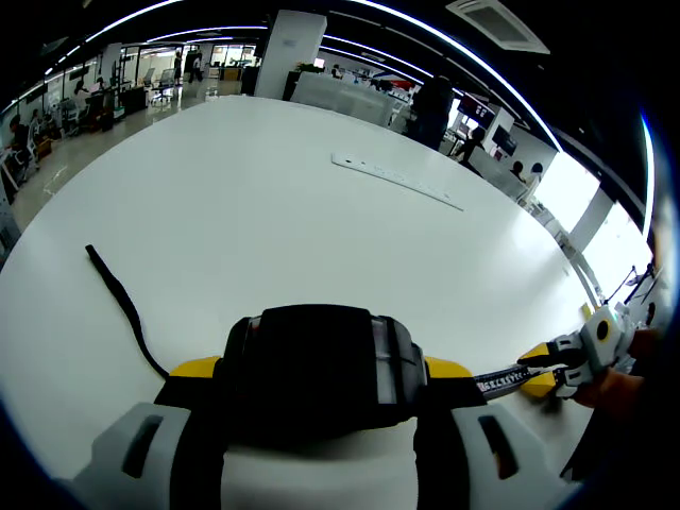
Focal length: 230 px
how much further back is the white power strip located at (395, 176) compared to the spot at (497, 323)
19.2 cm

Please compute the straight-line distance between the black tape measure case located at (313, 367) and the white power strip located at (395, 176).
41.3 cm

camera to the black tape measure case located at (313, 367) distance pls
6.0 cm

Compare the depth of the spot at (381, 354) and the spot at (482, 173); which is closer to the camera?
the spot at (381, 354)

Give an estimate of the distance between the spot at (482, 173) and the spot at (497, 323).
162.8 cm

Tell me how far into the scene the spot at (311, 270) sits, measured from the camera.
18.5 cm

does the spot at (372, 251) sit closer to the lens than the spot at (261, 155) does
yes

Let me check the distance from the spot at (372, 251) to the spot at (193, 176).
23.3 cm

